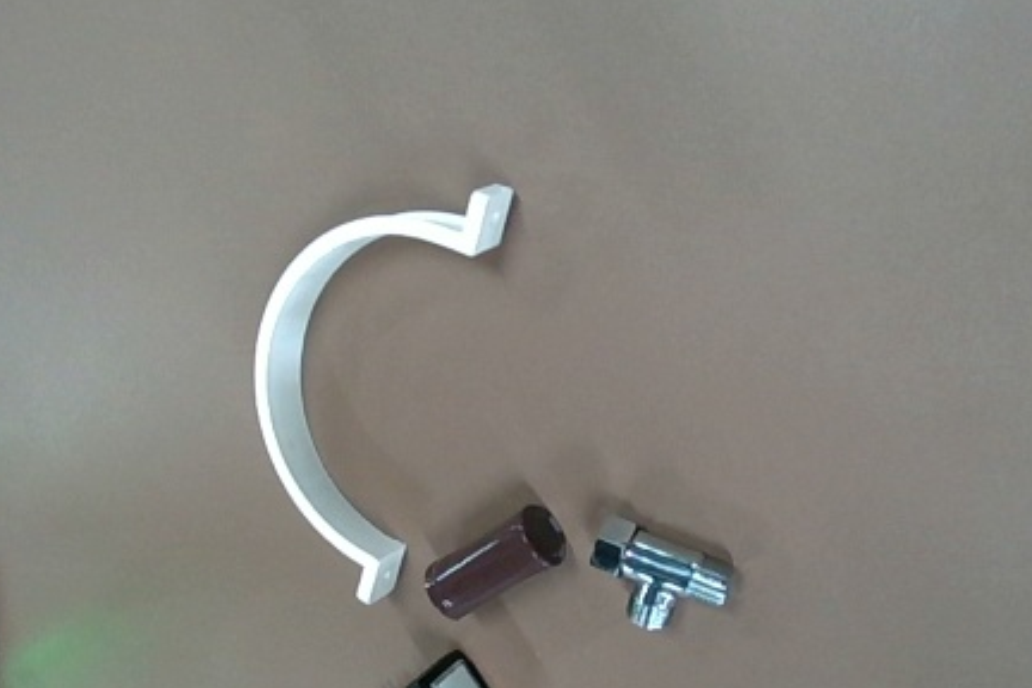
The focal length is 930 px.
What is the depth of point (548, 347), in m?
0.390
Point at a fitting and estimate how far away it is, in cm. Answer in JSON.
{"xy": [662, 569], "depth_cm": 38.3}
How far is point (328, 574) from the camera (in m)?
0.467
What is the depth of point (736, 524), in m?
0.384
